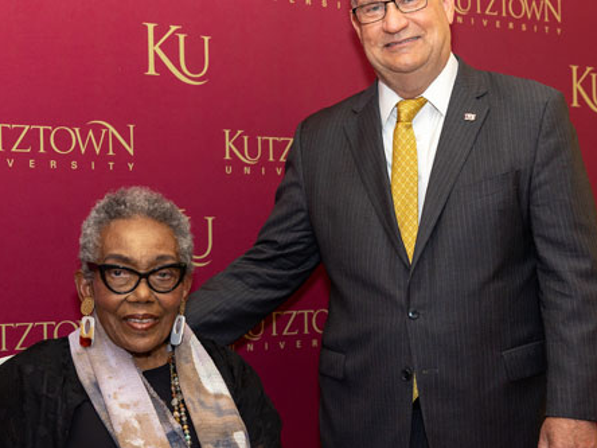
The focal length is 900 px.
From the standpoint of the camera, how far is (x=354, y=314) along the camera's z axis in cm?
232

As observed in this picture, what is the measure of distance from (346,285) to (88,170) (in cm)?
93

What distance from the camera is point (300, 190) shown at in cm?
256

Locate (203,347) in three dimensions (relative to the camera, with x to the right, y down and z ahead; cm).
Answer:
(-23, 30, 215)

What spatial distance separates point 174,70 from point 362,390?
1.23 m

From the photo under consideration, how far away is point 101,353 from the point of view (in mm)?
1991

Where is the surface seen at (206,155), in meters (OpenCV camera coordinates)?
(-0.30, -0.23, 2.94)

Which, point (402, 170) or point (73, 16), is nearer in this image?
point (402, 170)

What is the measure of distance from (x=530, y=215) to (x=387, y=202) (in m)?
0.35

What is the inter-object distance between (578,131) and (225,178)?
1.51 metres

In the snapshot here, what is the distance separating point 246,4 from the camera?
9.87 ft

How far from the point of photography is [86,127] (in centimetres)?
275

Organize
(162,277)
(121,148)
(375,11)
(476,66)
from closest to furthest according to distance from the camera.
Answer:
(162,277), (375,11), (121,148), (476,66)

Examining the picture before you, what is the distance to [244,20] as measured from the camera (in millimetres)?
3006

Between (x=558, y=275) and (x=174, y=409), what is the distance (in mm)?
967

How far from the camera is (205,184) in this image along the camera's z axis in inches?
116

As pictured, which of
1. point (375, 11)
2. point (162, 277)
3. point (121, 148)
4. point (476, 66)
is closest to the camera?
point (162, 277)

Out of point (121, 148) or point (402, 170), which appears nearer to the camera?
point (402, 170)

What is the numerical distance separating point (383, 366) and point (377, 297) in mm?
172

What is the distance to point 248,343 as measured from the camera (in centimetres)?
305

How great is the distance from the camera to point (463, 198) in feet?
7.29

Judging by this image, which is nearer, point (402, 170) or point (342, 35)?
point (402, 170)

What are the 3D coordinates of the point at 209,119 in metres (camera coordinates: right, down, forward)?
(-0.30, -0.35, 2.95)
